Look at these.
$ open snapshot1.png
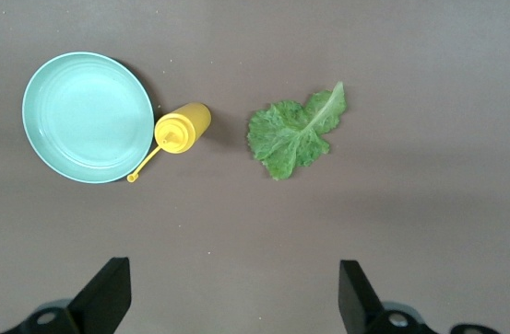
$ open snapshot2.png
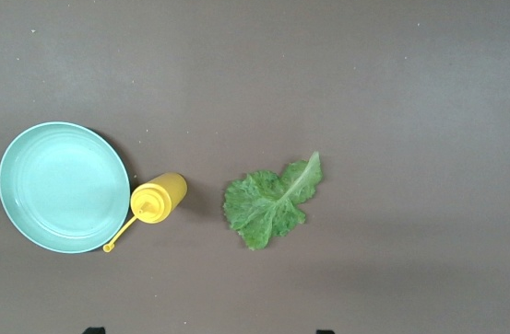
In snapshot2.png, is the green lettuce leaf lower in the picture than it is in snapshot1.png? yes
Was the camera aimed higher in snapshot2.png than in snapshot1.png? yes
